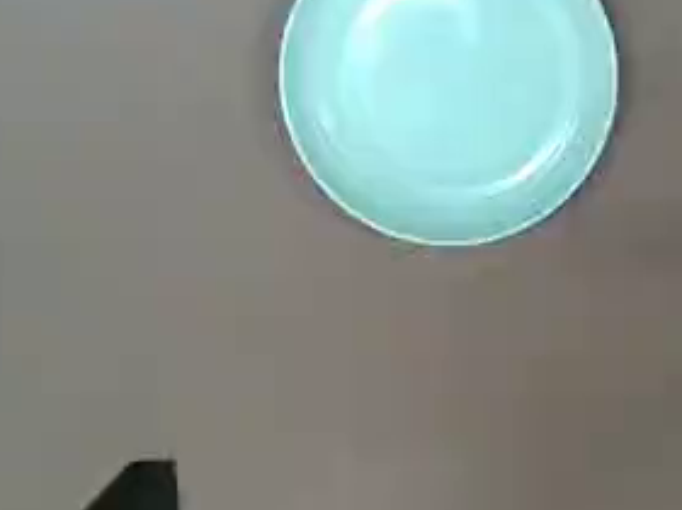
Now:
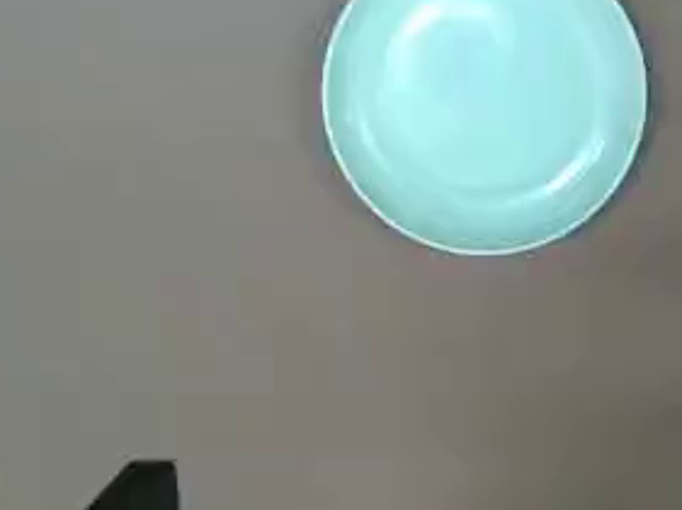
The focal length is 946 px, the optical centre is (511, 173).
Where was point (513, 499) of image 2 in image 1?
[489, 496]
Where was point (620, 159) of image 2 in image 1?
[591, 143]
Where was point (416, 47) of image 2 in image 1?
[378, 31]
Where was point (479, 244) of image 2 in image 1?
[448, 234]
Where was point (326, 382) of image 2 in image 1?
[293, 380]
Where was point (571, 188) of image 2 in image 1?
[543, 175]
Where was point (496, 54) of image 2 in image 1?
[462, 37]
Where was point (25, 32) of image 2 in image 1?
out of view
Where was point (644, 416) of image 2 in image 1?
[623, 409]
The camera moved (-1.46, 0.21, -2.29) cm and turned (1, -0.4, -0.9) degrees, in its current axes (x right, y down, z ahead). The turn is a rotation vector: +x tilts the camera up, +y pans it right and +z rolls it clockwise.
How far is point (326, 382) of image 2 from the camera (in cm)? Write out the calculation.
Same point in image 1: (293, 380)
Lens distortion: small
With the camera's turn undone = (293, 380) rotated by (-1, 0.4, 0.9) degrees = (296, 394)
Disparity in x = 296 − 326 = -30 px
Pixels from centre = 296 − 511 = -215 px
Depth = (focal length × move right − pixels from centre × move ahead) ÷ disparity = (946 × (-1.46) − (-215) × (-2.29)) ÷ (-30) = (-1381.16 − 492.35) ÷ (-30) = -1873.51 ÷ (-30) = 62.5 cm
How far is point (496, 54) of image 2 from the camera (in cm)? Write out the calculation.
Same point in image 1: (462, 37)
Lens distortion: small
With the camera's turn undone = (462, 37) rotated by (-1, 0.4, 0.9) degrees = (471, 53)
Disparity in x = 471 − 496 = -25 px
Pixels from centre = 471 − 511 = -40 px
Depth = (focal length × move right − pixels from centre × move ahead) ÷ disparity = (946 × (-1.46) − (-40) × (-2.29)) ÷ (-25) = (-1381.16 − 91.6) ÷ (-25) = -1472.76 ÷ (-25) = 58.9 cm
